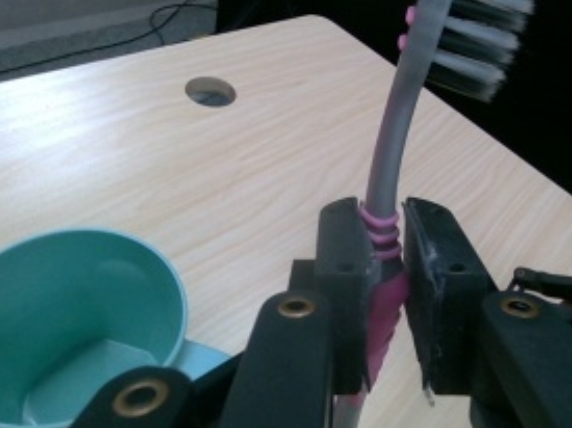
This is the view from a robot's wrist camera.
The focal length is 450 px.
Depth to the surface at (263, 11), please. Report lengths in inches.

Approx. 57.4 inches.

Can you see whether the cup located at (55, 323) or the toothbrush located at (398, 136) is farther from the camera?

The cup.

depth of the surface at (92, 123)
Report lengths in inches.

Approx. 15.7 inches.

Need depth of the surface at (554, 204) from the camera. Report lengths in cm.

Approx. 46.2 centimeters.

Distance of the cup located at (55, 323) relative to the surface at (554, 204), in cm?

Approx. 46.8 centimeters.

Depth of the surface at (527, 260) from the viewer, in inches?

Approx. 15.7 inches.

